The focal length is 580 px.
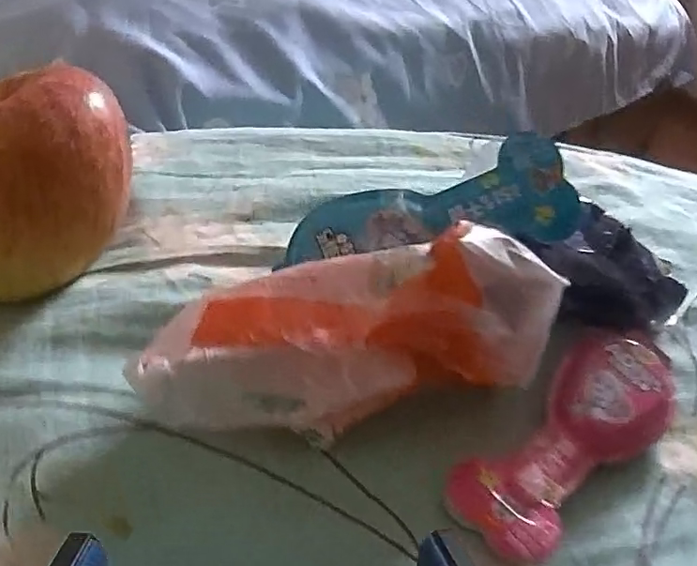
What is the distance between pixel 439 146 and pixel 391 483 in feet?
0.674

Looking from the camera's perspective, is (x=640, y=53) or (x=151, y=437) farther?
(x=640, y=53)

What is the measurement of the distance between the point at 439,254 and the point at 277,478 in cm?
7.4

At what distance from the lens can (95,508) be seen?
0.135m

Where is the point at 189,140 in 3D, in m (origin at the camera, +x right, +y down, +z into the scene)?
(-0.080, -0.077, 0.289)

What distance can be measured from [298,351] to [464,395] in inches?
2.52

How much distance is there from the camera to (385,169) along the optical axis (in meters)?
0.281

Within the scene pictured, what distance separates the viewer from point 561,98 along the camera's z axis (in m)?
0.759

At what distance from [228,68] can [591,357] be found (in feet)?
0.961

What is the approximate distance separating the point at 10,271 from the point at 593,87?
35.67 inches

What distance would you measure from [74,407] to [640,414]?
0.177 metres

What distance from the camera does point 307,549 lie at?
135mm

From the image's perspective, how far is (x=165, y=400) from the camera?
0.144 metres

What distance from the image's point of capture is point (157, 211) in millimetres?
238

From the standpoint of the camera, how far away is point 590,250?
0.617ft

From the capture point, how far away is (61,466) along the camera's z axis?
143mm

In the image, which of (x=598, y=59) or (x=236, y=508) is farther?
(x=598, y=59)

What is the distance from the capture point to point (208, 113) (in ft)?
1.118

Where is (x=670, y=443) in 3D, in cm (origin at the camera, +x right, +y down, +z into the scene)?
(11.3, 4.9, 17.2)

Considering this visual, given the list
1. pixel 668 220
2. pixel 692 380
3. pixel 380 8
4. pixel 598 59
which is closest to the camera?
pixel 692 380

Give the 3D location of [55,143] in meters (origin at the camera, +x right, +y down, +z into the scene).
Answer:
(-0.092, -0.049, 0.168)

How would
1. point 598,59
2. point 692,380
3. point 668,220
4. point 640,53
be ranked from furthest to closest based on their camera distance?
point 640,53 > point 598,59 > point 668,220 > point 692,380

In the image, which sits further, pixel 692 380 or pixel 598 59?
pixel 598 59
